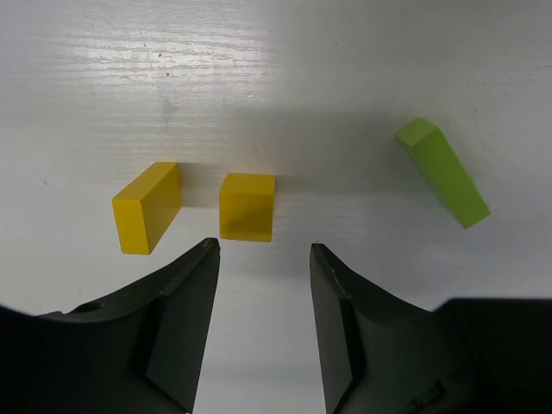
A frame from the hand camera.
1. Answer right or left: where is the narrow yellow block @ (147, 206) relative to the small lime-green square block @ (423, 138) in the photo?
Left
2. Down or up in the picture: which way must the narrow yellow block @ (147, 206) go to end up at the small lime-green square block @ (423, 138)?
Up
